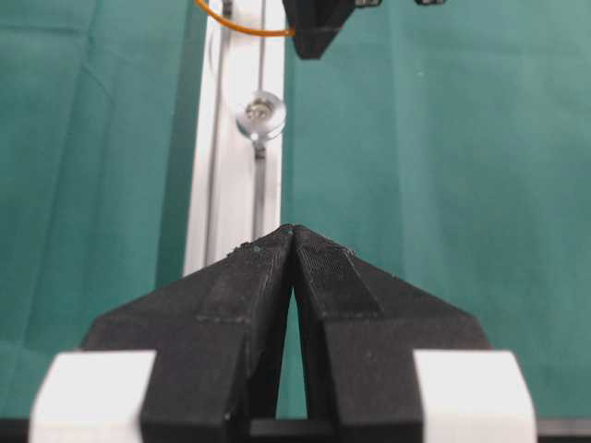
[request] dist the rail at pixel (231,184) to the point at (515,214)?
[reply] Measured point to point, the rail at pixel (231,184) and the point at (515,214) are 16.6 cm apart.
[request] What's the camera depth reading for the spot at pixel (259,115)?
[reply] The image puts the spot at pixel (259,115) at a depth of 32.4 cm.
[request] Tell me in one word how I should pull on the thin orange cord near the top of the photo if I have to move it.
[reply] Gently
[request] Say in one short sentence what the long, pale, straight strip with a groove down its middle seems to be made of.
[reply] It seems to be made of metal.
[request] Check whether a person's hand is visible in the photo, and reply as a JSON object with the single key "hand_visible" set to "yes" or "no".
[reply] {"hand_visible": "no"}
